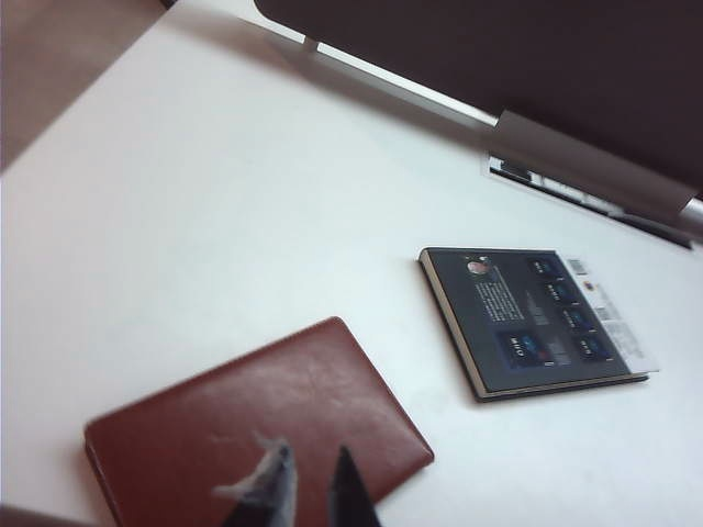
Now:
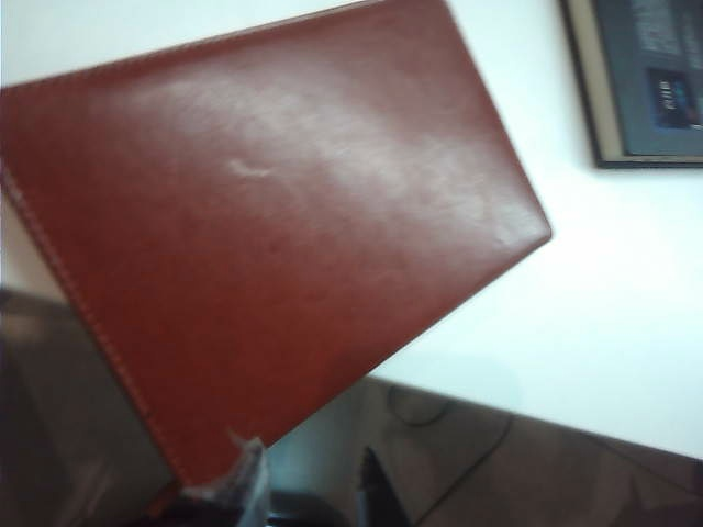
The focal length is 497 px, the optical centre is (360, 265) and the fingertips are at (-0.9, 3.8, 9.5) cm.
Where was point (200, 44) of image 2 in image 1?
[200, 375]
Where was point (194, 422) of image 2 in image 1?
out of view
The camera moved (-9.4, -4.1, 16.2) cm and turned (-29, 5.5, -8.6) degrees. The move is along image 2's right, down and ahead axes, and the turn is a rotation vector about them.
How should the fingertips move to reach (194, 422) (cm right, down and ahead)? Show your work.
In image 1: out of view, so can't triangulate
Depth ≈ 17.0 cm
Right of the camera = (x - centre x) · depth / focal length = (194 - 360) · 17.0 / 497 = -5.7 cm
Down from the camera = (y - centre y) · depth / focal length = (422 - 265) · 17.0 / 497 = 5.4 cm
From the fingertips = (right, down, depth) - fingertips = (-5.7, 5.4, 17.0) - (-0.9, 3.8, 9.5) = (-4.8, 1.6, 7.5) cm
Would the fingertips close on that exact spot? no
